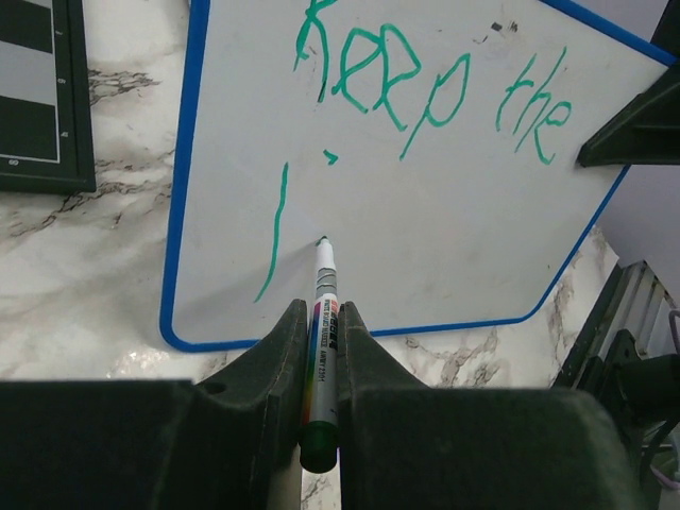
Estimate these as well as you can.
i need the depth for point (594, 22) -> Approx. 8.3 inches
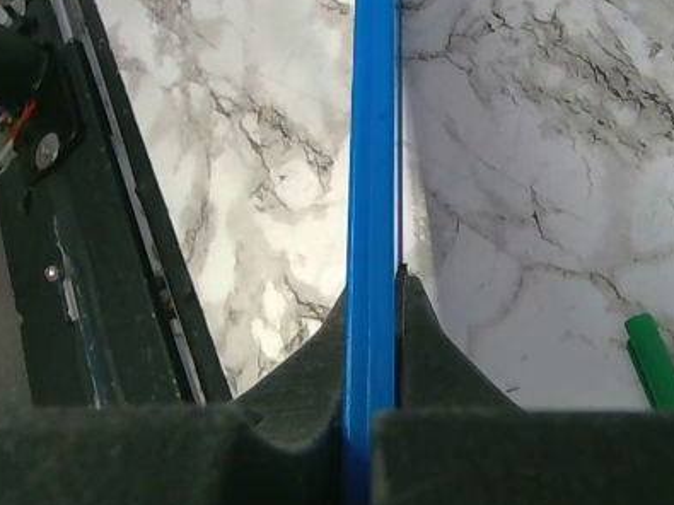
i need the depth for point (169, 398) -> Approx. 15.7 inches
